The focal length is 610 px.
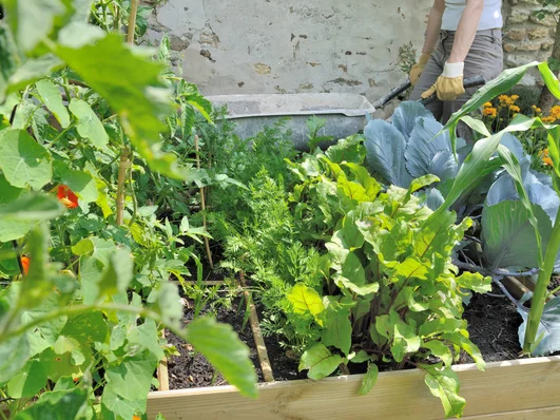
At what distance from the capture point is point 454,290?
1518 millimetres

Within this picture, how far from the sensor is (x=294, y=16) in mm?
4241

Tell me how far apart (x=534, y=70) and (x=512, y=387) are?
12.1 ft

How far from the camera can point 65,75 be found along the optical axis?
1100mm

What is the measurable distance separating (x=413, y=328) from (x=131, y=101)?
1.32 m

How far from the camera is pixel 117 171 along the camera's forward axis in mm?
1520

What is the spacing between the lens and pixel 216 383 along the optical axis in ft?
5.03

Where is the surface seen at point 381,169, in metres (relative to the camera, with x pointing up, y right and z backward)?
(0.14, 0.36, -2.15)

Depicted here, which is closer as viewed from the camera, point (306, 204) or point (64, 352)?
point (64, 352)

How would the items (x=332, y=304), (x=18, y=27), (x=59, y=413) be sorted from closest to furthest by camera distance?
(x=18, y=27), (x=59, y=413), (x=332, y=304)

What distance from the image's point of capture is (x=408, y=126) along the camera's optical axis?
2.35 m

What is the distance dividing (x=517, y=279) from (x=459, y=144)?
0.52m

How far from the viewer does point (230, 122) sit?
7.68 ft

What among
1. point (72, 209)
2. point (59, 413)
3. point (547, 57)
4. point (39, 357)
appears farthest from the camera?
point (547, 57)

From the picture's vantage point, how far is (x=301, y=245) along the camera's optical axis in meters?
1.72

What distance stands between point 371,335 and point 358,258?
21cm

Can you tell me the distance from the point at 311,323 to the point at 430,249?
1.17ft

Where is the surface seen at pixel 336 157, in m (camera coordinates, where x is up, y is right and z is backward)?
(0.18, 0.20, -2.15)

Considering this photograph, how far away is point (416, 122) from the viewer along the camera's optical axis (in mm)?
2191

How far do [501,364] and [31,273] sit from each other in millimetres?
1485

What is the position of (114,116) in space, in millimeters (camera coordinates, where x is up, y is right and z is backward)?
(166, -295, -1091)

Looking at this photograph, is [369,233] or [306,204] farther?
[306,204]

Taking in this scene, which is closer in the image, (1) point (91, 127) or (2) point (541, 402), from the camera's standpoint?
(1) point (91, 127)
